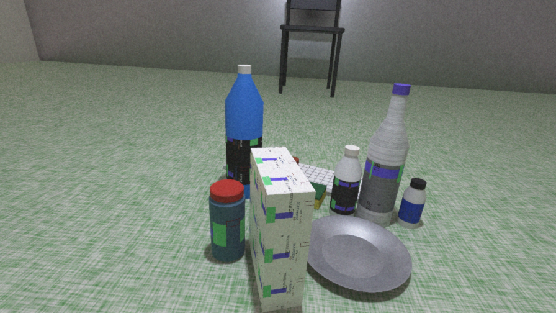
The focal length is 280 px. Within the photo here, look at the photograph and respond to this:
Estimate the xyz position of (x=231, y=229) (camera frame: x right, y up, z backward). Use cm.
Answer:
(-7.7, -12.1, -45.6)

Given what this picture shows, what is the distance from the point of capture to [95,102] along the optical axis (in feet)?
4.88

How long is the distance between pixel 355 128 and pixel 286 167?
977 millimetres

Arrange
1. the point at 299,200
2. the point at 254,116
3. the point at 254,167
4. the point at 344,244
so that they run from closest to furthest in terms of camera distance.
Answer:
1. the point at 299,200
2. the point at 254,167
3. the point at 344,244
4. the point at 254,116

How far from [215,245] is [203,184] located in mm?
288

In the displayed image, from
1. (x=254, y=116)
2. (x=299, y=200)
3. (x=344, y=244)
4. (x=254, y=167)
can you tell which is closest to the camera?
(x=299, y=200)

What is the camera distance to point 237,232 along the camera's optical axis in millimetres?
466

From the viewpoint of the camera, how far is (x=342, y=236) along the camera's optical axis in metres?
0.56

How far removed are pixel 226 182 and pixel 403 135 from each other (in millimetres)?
344

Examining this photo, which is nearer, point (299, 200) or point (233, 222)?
point (299, 200)

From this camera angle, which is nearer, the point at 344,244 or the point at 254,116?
the point at 344,244

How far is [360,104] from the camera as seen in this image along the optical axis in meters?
1.81

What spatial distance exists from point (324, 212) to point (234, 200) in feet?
0.91

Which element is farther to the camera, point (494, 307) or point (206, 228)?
point (206, 228)

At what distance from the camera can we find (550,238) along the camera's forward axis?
60.0 centimetres

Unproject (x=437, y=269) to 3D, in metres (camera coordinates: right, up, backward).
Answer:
(0.289, -0.204, -0.498)

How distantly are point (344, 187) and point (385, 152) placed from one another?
11.4 centimetres

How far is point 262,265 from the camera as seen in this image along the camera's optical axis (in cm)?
38.5

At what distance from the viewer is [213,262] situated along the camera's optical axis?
1.592ft

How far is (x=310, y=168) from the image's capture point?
0.82 metres

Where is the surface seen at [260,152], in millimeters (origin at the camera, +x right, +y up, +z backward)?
(-27, 6, -441)

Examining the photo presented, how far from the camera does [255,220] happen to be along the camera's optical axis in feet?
1.43

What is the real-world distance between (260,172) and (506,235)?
1.935 feet
